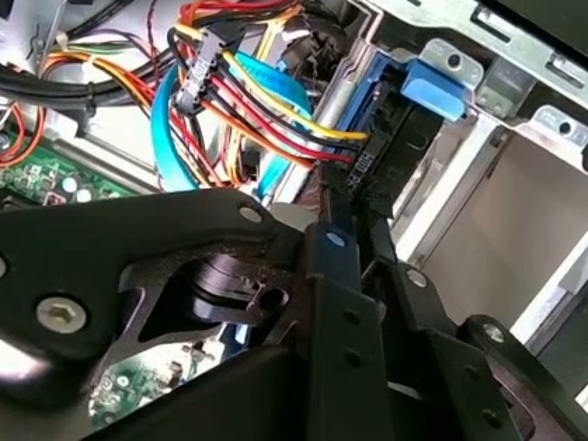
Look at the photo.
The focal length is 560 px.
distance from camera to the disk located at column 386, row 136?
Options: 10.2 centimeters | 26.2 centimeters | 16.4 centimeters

16.4 centimeters

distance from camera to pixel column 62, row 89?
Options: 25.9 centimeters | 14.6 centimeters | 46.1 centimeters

25.9 centimeters

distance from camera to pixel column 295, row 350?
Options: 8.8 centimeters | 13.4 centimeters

8.8 centimeters

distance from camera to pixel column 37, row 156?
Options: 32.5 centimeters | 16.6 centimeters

32.5 centimeters

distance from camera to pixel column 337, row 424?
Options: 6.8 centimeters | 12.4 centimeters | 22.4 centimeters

6.8 centimeters

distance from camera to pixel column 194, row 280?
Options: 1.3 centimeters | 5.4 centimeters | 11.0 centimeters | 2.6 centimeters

11.0 centimeters

